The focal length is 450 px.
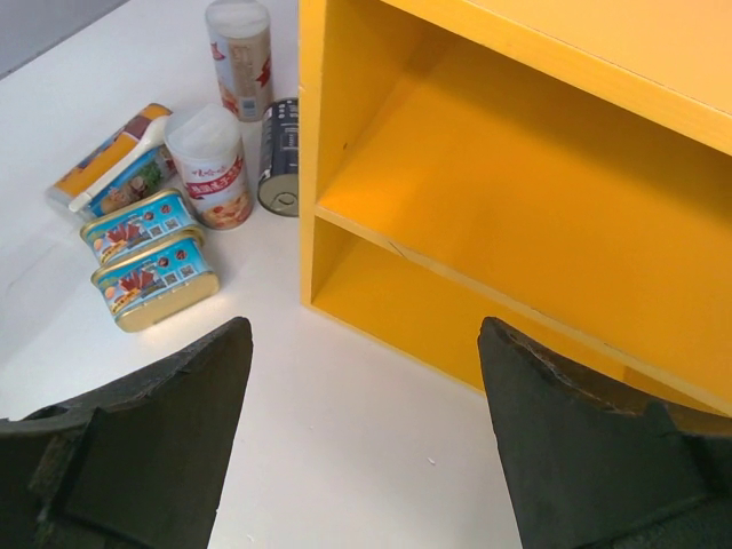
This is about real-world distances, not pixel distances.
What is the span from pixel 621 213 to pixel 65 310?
494mm

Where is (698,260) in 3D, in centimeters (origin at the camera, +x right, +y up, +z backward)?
(23.3, 1.0, -31.3)

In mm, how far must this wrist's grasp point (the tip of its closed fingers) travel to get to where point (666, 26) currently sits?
149

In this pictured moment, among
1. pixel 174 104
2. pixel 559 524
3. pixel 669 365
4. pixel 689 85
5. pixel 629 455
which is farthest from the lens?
pixel 174 104

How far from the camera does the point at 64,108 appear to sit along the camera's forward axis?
1.738ft

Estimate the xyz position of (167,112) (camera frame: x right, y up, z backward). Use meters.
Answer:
(-0.210, 0.168, -0.462)

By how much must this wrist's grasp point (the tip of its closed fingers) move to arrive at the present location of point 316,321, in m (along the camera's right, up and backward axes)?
(-0.052, -0.032, -0.306)

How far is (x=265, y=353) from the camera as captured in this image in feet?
1.427

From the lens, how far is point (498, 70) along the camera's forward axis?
373 millimetres

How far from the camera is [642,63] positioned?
145 millimetres

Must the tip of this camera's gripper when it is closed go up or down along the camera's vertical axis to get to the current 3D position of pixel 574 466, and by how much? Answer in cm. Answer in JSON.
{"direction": "down", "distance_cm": 1.9}

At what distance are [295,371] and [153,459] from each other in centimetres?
35.9

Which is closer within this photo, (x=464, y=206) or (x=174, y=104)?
(x=464, y=206)

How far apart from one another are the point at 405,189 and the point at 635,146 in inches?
7.86

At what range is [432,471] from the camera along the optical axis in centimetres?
40.9

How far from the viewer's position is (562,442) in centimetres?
8.7

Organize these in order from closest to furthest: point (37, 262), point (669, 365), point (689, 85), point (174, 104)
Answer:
point (689, 85), point (669, 365), point (37, 262), point (174, 104)

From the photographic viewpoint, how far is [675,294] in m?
0.298

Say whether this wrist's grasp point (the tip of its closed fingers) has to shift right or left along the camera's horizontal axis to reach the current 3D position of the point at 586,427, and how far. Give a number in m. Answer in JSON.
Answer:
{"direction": "right", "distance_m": 0.040}

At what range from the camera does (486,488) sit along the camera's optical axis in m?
0.408

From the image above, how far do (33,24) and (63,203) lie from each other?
1.198ft

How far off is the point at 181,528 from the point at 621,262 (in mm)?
306

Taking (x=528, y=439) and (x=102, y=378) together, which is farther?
(x=102, y=378)

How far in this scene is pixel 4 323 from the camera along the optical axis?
0.413 metres

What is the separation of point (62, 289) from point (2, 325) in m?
0.056

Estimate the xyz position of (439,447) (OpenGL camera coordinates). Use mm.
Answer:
(66, -163, -419)

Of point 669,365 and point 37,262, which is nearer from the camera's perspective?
point 669,365
